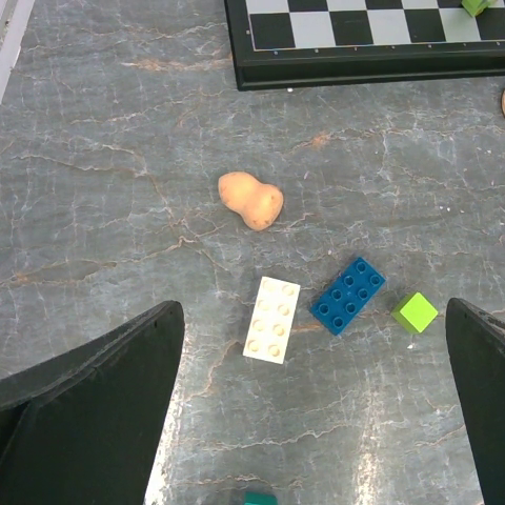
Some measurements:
At what distance from the camera does the blue brick at column 359, row 283 appear?
~38.4 cm

From the wrist camera view, is the blue brick at column 359, row 283 on the gripper's left side? (Y/N)
N

